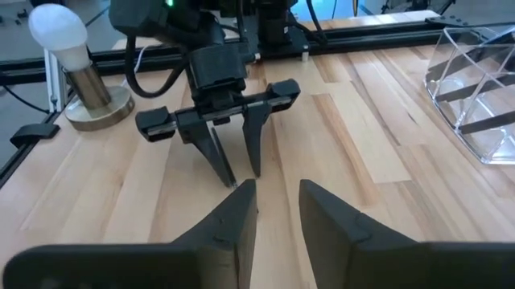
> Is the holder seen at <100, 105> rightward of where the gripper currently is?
Nope.
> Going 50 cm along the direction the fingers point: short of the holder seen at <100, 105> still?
Nope.
